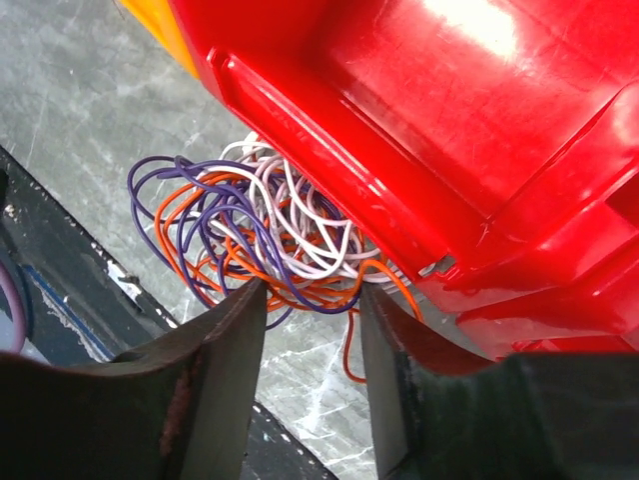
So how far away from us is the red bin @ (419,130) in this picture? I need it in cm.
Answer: 14.4
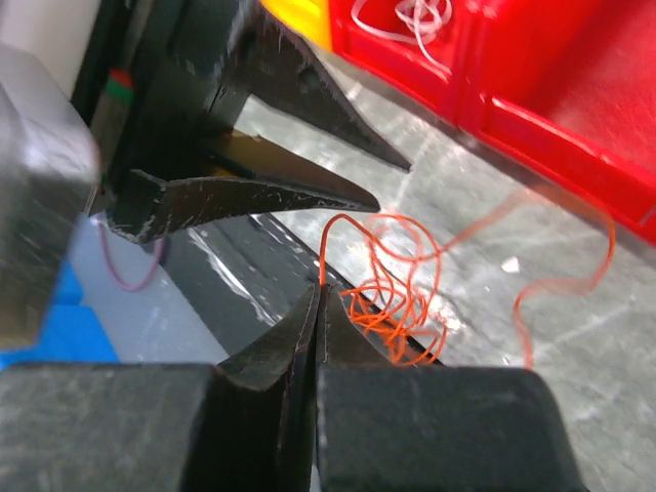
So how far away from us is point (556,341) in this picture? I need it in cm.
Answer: 21.6
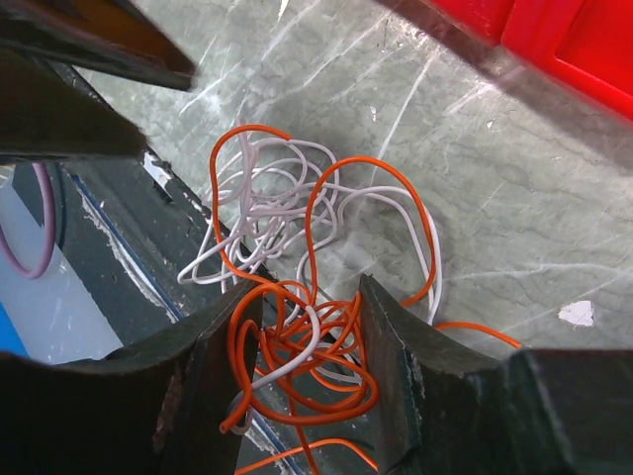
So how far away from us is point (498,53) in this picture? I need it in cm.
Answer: 13.2
